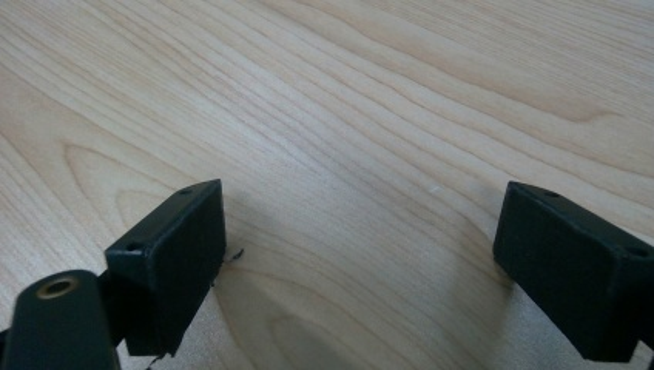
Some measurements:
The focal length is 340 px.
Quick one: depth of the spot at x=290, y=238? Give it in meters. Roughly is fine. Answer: Roughly 0.10 m from the viewpoint.
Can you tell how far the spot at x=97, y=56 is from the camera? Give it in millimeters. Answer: Roughly 141 mm.
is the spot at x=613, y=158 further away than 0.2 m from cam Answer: no
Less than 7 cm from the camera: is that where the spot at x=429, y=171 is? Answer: no
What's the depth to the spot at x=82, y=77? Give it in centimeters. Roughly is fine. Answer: Its depth is about 13 cm.
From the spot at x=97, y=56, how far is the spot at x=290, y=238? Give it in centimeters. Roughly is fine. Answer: Straight line: 12 cm.
